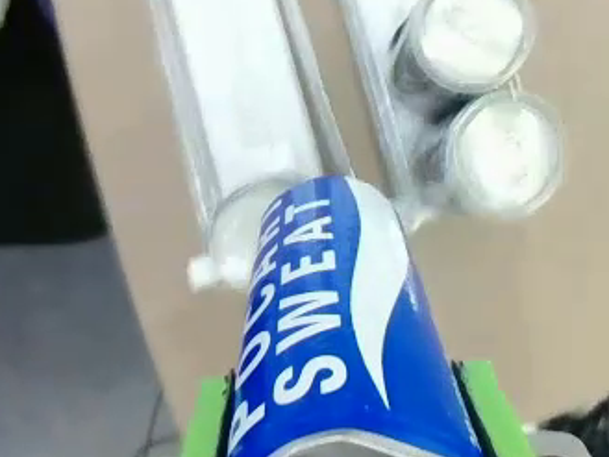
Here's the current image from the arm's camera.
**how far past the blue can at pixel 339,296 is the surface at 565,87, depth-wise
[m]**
0.291

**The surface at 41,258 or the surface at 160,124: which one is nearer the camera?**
surface at 160,124

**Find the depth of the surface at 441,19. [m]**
0.286

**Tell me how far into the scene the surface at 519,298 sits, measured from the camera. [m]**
0.440

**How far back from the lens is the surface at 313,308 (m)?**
0.135

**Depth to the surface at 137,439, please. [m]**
1.368

